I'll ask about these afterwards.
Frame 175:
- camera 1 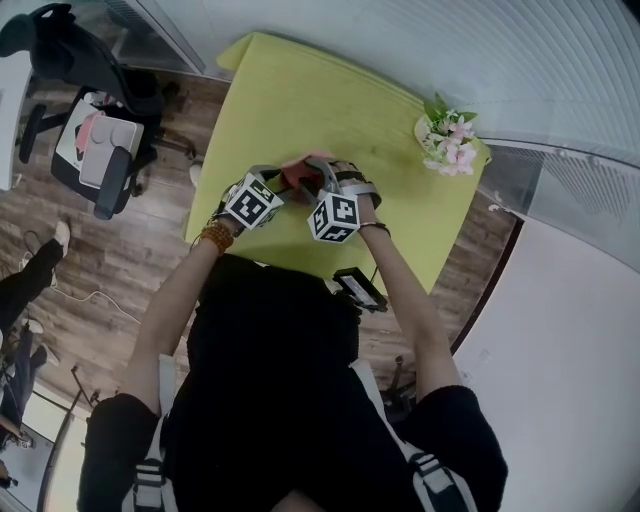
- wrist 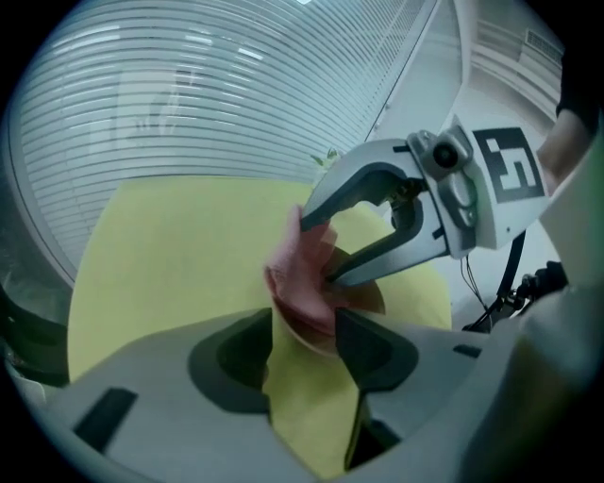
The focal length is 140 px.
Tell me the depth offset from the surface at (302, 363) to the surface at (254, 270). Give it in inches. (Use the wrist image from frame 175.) 2.3
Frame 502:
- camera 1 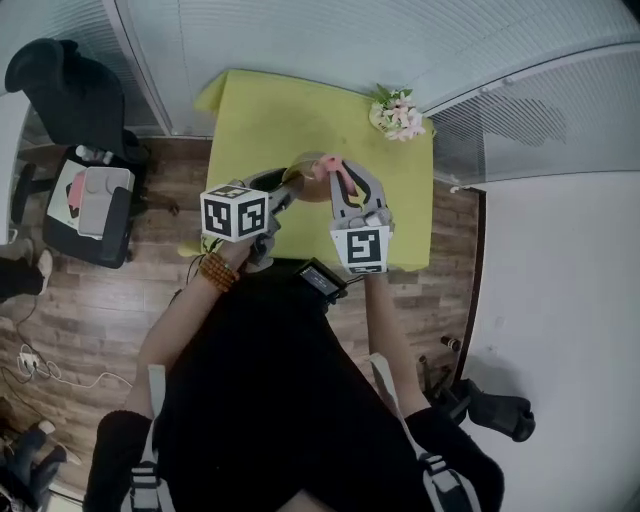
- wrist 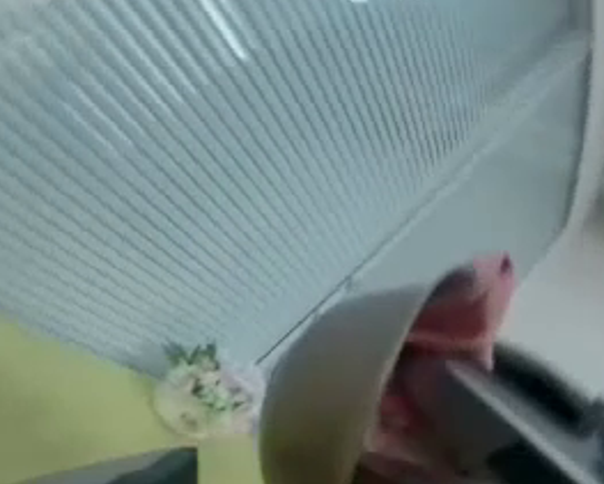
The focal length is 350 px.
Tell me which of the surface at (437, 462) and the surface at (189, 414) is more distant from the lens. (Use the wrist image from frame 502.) surface at (189, 414)
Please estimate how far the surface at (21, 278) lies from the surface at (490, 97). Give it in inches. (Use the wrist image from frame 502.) 40.4
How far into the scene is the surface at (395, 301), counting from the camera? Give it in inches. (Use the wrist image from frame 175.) 8.8
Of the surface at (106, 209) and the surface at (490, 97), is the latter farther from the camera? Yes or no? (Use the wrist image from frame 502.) Yes
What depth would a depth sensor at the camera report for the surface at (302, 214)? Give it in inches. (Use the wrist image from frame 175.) 4.7
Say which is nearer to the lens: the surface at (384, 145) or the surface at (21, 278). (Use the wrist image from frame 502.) surface at (21, 278)
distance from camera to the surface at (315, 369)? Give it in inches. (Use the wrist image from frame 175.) 4.3
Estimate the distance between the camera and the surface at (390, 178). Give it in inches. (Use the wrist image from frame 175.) 4.2
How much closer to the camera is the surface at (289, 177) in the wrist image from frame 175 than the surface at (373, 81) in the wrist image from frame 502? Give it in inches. 5.1
